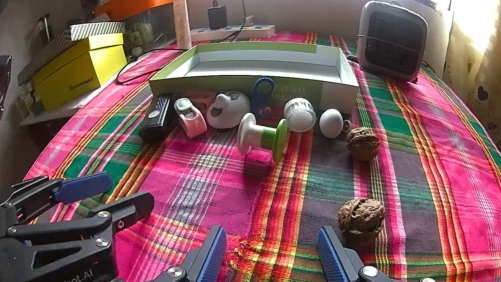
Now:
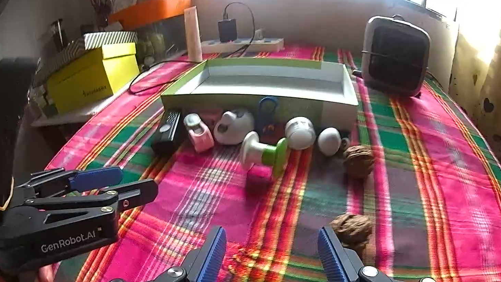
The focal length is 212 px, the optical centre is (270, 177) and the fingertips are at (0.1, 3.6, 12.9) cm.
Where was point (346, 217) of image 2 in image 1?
[358, 202]
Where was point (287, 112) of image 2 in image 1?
[284, 94]
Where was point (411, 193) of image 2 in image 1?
[417, 177]
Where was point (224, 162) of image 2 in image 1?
[219, 146]
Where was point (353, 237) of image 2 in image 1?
[367, 223]
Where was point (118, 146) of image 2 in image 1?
[106, 137]
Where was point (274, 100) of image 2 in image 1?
[271, 81]
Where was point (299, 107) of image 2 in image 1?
[298, 88]
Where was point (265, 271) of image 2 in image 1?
[271, 265]
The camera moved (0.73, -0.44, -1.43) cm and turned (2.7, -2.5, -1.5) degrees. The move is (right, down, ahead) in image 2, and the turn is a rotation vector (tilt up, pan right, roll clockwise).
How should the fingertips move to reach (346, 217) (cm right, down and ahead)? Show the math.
In image 1: (358, 202)
Lens distortion: small
Corrected for the turn = (358, 202) rotated by (-2.7, 2.5, 1.5) degrees = (369, 215)
Shift in x = 369 - 346 = 23 px
Pixels from centre = 369 - 270 = 99 px
Depth = (focal length * move right - pixels from centre * move ahead) / shift = (212 * 0.73 - 99 * (-1.43)) / 23 = (154.76 - (-141.57)) / 23 = 296.33 / 23 = 12.9 cm
Right of the camera ~ 4.9 cm
Down from the camera ~ 2.6 cm
From the fingertips = (right, down, depth) - fingertips = (4.9, 2.6, 12.9) - (0.1, 3.6, 12.9) = (4.8, -1.0, 0.0) cm
Would the fingertips close on that exact spot? maybe
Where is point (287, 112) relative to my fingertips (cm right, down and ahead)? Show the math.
In image 1: (284, 94)
Lens distortion: small
Corrected for the turn = (284, 94) rotated by (-2.7, 2.5, 1.5) degrees = (295, 106)
Shift in x = 295 - 287 = 8 px, too small to triangulate
Estimated depth ~ 22.2 cm
Right of the camera ~ 1.9 cm
Down from the camera ~ -7.0 cm
From the fingertips = (right, down, depth) - fingertips = (1.9, -7.0, 22.2) - (0.1, 3.6, 12.9) = (1.8, -10.6, 9.3) cm
Would the fingertips close on that exact spot? no
